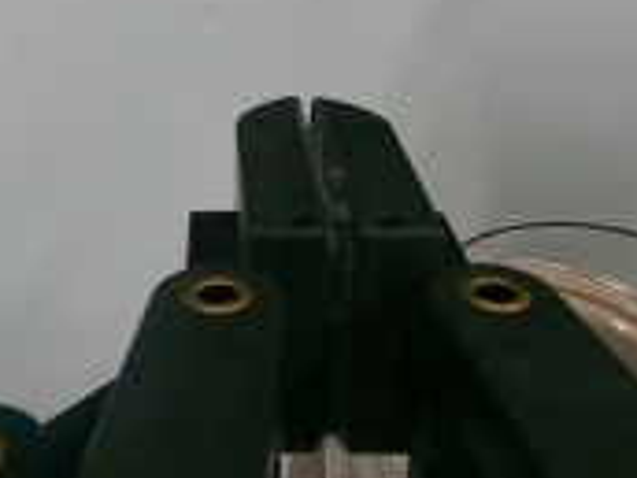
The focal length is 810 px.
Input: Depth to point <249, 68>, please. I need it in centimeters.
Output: 29.5
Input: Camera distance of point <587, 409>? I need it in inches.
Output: 2.5
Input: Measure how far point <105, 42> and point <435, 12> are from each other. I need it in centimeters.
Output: 15.2
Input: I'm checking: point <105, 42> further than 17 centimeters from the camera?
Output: yes
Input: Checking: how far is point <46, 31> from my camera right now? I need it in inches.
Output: 10.8
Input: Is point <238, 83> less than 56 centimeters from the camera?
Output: yes
